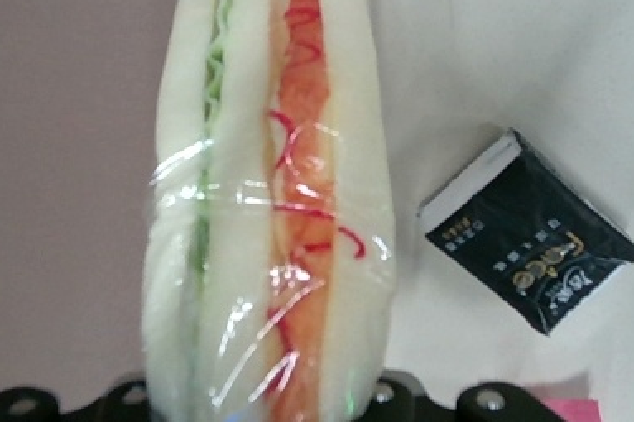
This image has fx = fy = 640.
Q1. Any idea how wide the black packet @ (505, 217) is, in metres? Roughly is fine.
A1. about 0.07 metres

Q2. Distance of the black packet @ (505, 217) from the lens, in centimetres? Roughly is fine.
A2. about 24 centimetres

